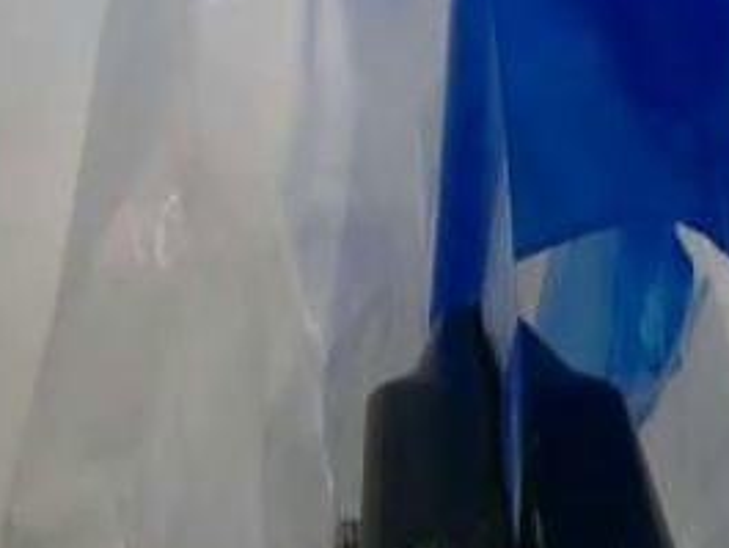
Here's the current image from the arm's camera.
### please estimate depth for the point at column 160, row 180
Approximately 287 mm.

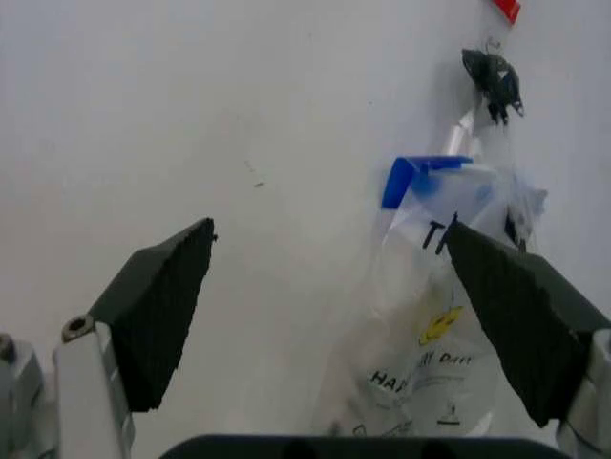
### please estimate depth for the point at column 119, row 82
Approximately 319 mm.

